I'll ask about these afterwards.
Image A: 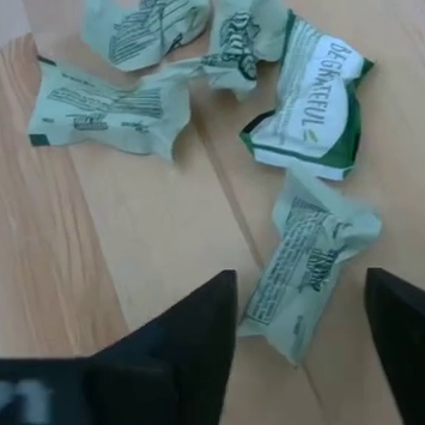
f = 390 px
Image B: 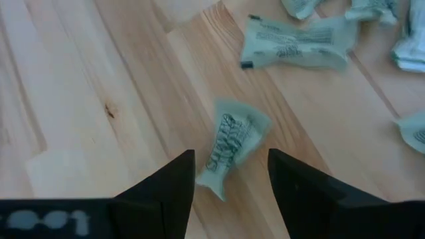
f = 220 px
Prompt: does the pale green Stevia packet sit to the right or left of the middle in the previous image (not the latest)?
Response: left

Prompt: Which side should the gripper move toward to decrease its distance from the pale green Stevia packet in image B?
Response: right

